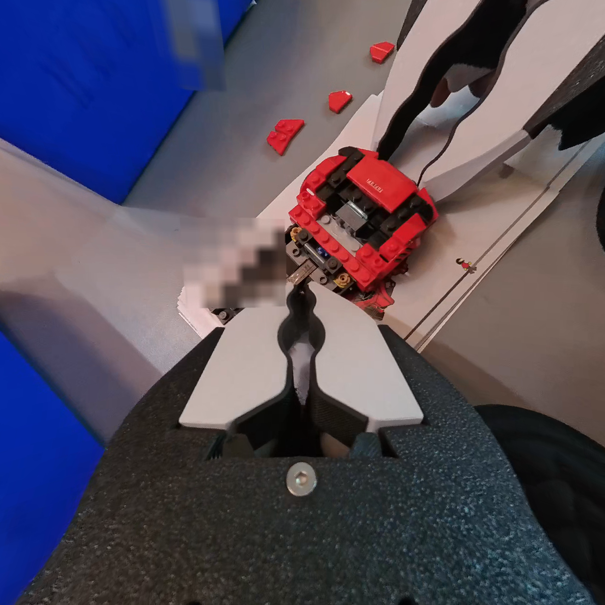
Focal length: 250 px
| further back: the surface at <25, 38> or the surface at <227, 370> | The surface at <25, 38>. |
| further back: the surface at <421, 68> or the surface at <364, 140> | The surface at <364, 140>. |
| the surface at <295, 429> camera depth | 13.6 centimetres. |
| the surface at <25, 38>–the surface at <295, 429> distance | 22.7 centimetres. |
| the surface at <567, 407> depth | 11.9 centimetres. |
| the surface at <567, 407> → the surface at <364, 140> length | 18.5 centimetres. |
| camera-to-surface at <452, 269> distance | 14.2 centimetres. |
| spatial distance the surface at <227, 370> to the surface at <452, 269> | 13.1 centimetres. |
